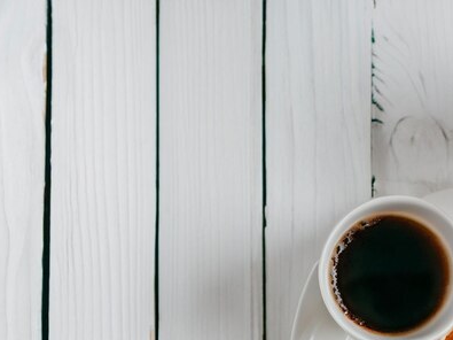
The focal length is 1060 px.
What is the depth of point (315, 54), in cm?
61.8
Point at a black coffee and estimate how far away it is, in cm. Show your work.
Pixel: (390, 273)
Edges: (380, 216), (400, 332)
Span in pixels = √((400 - 380)² + (332 - 216)²) = 118 px
Actual span ≈ 6.2 cm
Distance from the camera = focal length × actual span / span in pixels = 1060 × 6.2 / 118 = 55.7 cm
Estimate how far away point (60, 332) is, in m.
0.613
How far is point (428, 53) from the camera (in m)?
0.621
